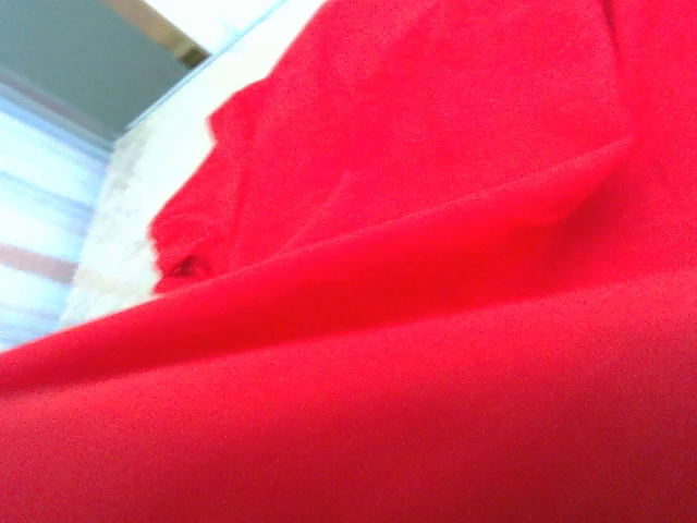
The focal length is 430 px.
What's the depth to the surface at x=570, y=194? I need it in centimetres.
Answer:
18.1cm.
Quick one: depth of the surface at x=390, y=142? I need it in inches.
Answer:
11.3in.
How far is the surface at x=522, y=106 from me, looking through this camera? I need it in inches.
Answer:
9.1in.
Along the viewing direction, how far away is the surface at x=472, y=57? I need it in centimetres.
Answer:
27.1cm.
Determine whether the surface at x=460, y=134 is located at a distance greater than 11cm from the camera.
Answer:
Yes.
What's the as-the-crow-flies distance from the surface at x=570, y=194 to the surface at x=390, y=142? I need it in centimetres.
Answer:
13.5cm.
